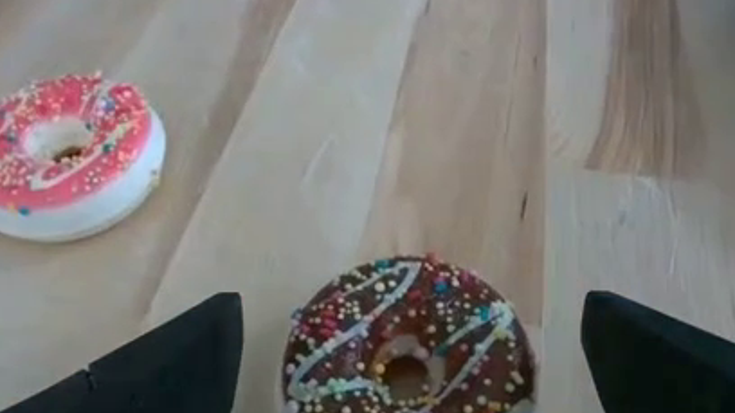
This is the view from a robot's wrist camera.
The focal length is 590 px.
* **depth of the spot at column 492, row 197:** 15.0 cm
* **depth of the spot at column 372, row 345:** 10.7 cm
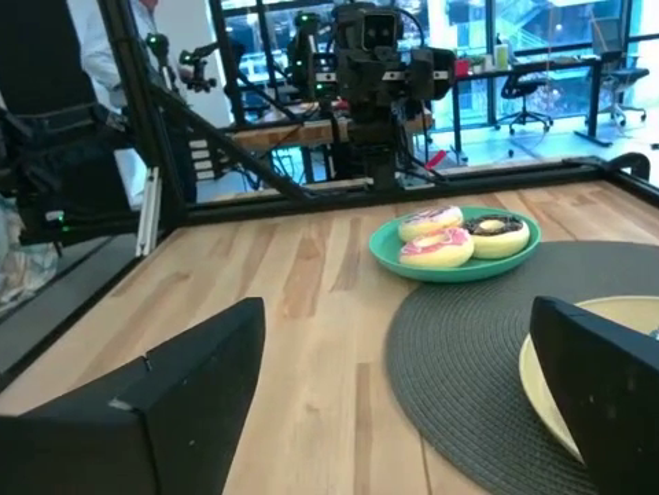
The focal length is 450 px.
* **depth of the spot at column 2, row 83:** 241.9 cm
* **depth of the spot at column 402, row 314:** 43.1 cm
